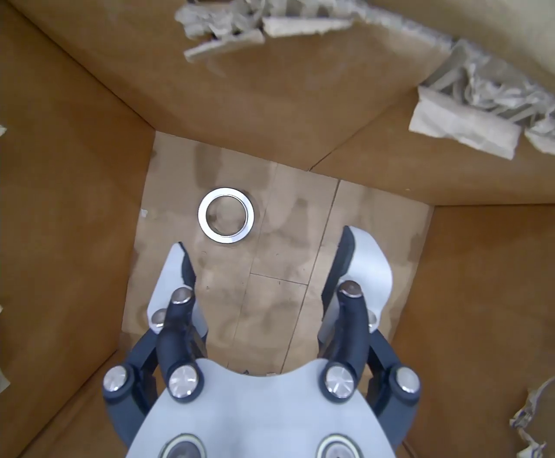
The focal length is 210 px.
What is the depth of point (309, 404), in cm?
5.6
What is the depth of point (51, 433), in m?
0.12
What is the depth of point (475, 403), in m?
0.13
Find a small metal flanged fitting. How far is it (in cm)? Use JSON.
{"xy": [218, 193], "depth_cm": 19.3}
